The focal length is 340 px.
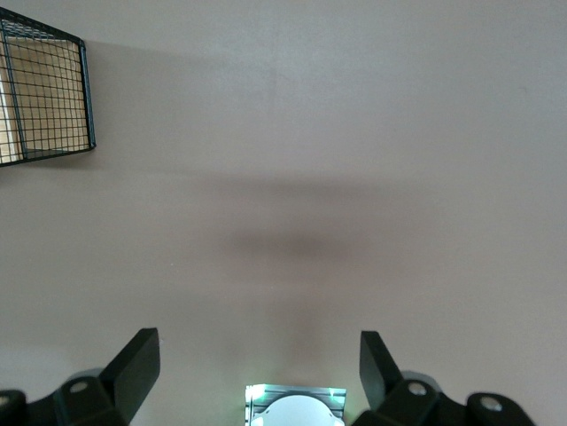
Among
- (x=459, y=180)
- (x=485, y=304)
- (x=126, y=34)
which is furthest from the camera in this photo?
(x=485, y=304)

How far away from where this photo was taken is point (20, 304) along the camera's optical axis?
615mm

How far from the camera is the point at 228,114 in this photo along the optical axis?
1.702 ft

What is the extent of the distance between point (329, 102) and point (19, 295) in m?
0.634

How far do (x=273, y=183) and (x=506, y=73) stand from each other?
383mm

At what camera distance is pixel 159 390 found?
669 millimetres

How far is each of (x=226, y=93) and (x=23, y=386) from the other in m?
0.688

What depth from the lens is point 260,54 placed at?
494mm

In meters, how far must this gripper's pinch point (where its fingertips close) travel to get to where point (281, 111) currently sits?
0.413

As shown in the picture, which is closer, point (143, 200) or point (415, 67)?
point (415, 67)

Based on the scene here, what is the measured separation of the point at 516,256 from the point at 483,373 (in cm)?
24.4

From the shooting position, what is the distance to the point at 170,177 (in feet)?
1.793

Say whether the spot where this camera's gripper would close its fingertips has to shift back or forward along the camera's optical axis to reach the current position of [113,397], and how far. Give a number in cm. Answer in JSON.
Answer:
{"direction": "back", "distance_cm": 5.0}

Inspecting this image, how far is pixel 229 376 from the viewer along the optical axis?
2.164 ft

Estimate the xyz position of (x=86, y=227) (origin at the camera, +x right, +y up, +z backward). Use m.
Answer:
(-0.335, -0.022, -0.572)

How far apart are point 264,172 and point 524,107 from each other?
1.341 feet

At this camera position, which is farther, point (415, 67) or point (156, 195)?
point (156, 195)

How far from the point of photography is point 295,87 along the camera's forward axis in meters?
0.506

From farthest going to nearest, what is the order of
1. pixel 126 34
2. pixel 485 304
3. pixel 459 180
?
pixel 485 304, pixel 459 180, pixel 126 34

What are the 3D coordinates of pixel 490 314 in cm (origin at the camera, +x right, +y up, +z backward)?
(37.2, -18.2, -61.9)

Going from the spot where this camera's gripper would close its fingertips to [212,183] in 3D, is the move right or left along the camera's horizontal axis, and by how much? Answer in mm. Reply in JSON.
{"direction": "left", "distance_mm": 107}

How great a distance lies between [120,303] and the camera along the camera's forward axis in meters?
0.613

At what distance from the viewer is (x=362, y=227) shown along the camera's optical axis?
1.872 ft

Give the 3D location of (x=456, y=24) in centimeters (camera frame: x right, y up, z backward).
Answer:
(24.3, 26.9, -48.2)

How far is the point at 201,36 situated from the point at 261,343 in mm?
521

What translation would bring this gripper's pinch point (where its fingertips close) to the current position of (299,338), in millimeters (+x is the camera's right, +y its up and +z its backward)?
(35, -170, -470)

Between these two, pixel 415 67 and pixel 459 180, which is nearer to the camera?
pixel 415 67
